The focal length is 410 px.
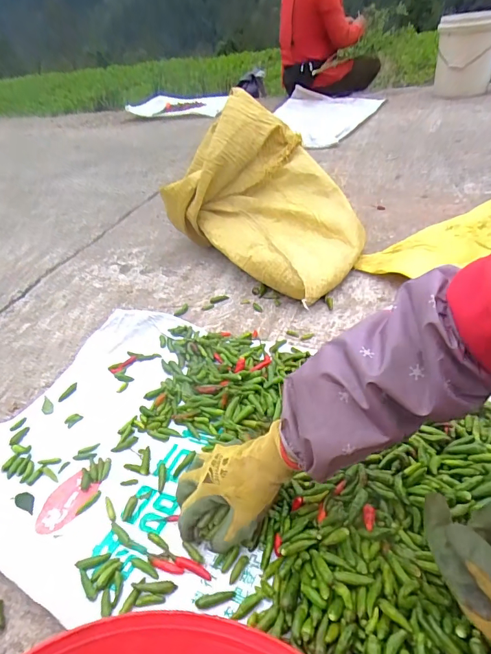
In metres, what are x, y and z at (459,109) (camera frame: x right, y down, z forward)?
(0.992, -1.007, 1.896)

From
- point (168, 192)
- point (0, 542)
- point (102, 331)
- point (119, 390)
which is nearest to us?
point (0, 542)

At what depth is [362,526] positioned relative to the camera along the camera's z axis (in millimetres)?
442

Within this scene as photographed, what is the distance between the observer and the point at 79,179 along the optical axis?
5.235ft

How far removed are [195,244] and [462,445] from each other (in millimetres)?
745

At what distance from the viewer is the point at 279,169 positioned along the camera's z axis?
92.0 cm

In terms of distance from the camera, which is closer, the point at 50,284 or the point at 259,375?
the point at 259,375

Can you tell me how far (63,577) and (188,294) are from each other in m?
0.56

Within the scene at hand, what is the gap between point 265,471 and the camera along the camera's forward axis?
0.41 metres

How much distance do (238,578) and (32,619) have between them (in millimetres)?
216

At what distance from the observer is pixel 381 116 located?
76.77 inches

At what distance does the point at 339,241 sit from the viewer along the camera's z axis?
87.8 centimetres

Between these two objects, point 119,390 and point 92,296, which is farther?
point 92,296

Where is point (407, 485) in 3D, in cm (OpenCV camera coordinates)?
(18.2, 17.9, 46.1)

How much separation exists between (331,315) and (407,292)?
43.4 cm

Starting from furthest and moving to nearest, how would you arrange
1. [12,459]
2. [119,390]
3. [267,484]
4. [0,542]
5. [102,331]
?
[102,331], [119,390], [12,459], [0,542], [267,484]

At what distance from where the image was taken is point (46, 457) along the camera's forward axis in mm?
567

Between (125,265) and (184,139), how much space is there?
99.2 centimetres

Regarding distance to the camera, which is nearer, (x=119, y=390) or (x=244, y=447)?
(x=244, y=447)

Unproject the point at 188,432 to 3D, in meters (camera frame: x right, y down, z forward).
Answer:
(-0.082, 0.152, 0.591)

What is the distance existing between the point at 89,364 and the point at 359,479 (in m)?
0.48

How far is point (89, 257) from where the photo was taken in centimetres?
106.0

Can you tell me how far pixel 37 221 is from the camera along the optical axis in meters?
1.29
